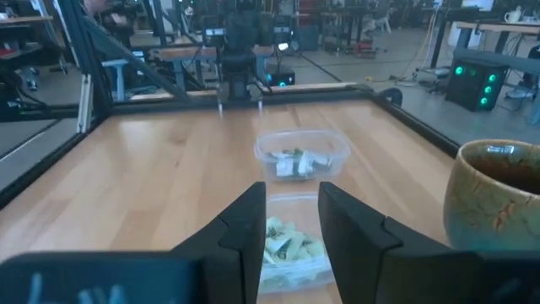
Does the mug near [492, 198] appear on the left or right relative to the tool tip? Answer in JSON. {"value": "right"}
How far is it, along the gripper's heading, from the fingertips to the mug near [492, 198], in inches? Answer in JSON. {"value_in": 3.9}
